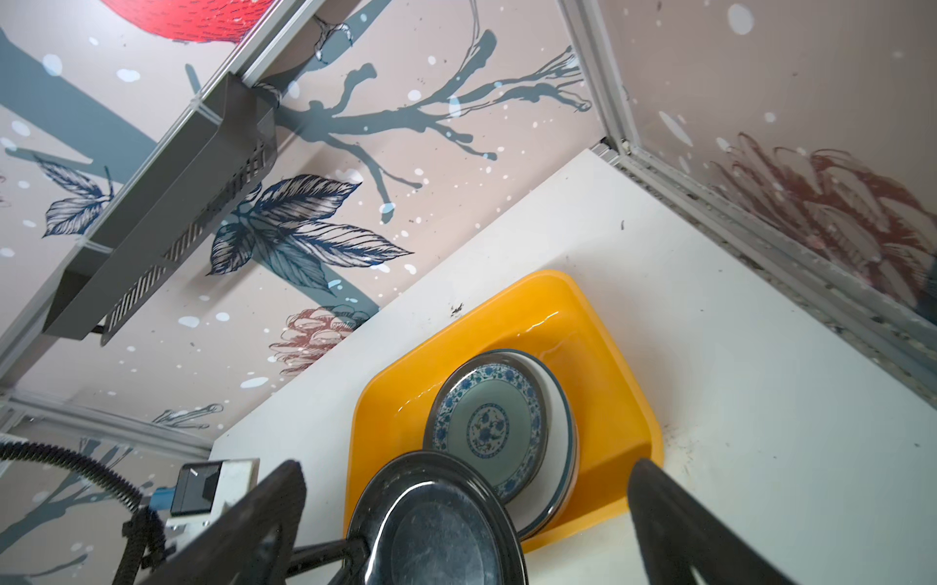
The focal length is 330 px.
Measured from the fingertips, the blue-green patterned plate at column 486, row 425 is 28.7 cm away.
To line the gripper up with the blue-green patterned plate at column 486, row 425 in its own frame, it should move 2.0 cm to the right and 20.3 cm down.
